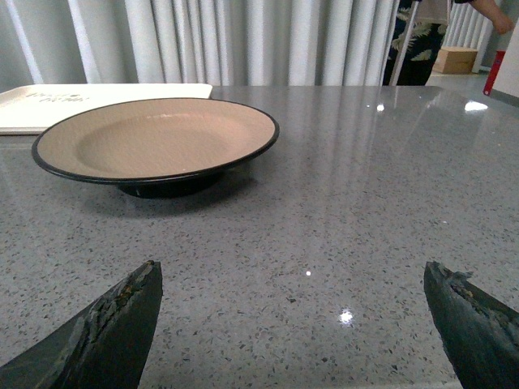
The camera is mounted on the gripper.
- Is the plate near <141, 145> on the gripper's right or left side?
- Left.
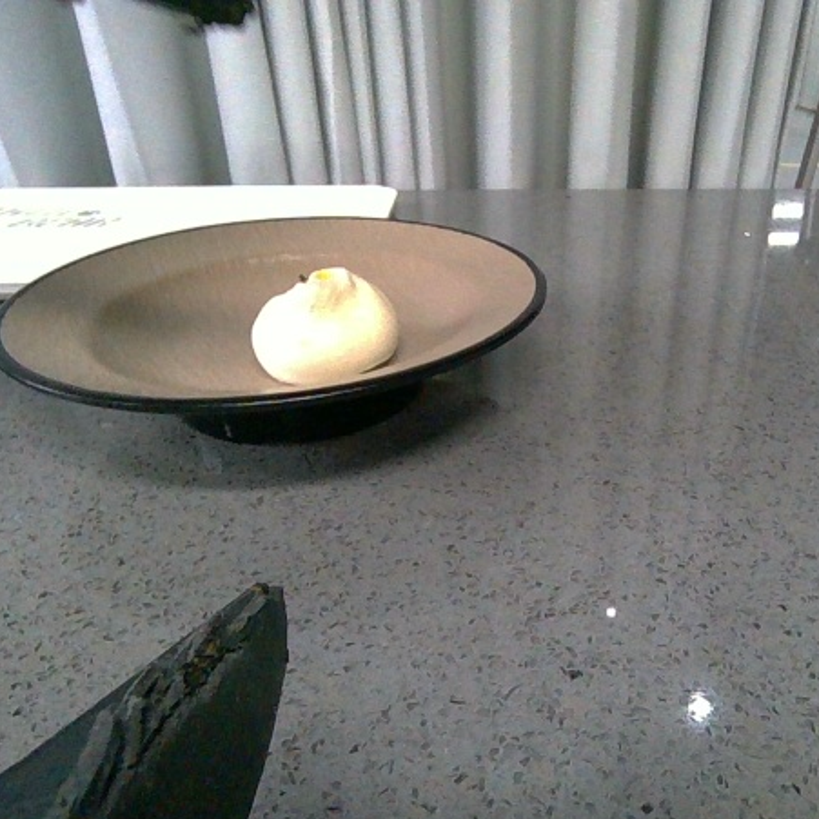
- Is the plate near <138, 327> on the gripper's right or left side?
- Left.
